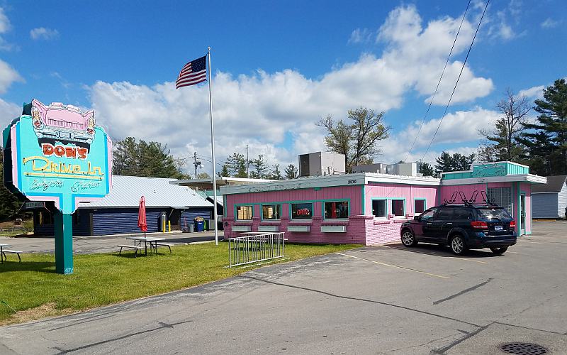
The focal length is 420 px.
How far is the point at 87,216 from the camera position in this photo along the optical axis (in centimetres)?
3488

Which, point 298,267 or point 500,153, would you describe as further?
point 500,153

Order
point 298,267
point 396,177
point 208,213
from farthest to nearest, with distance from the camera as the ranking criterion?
point 208,213 → point 396,177 → point 298,267

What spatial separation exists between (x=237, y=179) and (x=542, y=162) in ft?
167

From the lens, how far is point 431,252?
15.5 metres

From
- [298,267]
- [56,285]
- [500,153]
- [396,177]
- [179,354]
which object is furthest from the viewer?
[500,153]

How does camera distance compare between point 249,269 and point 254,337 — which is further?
point 249,269

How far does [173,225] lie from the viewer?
133 ft

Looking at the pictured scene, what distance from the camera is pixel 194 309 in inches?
320

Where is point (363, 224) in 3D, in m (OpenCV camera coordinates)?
(3.40, 2.01, 17.86)

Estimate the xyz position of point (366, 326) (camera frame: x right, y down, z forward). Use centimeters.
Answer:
(129, 231, 651)

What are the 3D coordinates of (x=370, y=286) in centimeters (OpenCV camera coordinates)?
(201, 251, 969)

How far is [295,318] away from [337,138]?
44770 mm

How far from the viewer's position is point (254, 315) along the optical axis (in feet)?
24.5

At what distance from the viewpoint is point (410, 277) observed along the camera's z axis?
1074 cm

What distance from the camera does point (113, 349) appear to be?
19.5 feet

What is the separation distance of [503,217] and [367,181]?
5426 mm

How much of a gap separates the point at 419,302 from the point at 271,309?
2825 mm

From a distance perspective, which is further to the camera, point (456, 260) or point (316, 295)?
point (456, 260)

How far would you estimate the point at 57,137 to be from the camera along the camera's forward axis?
487 inches

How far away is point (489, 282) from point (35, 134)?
1254 cm

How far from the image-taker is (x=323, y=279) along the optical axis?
10.8 m

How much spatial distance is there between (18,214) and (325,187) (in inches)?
2256
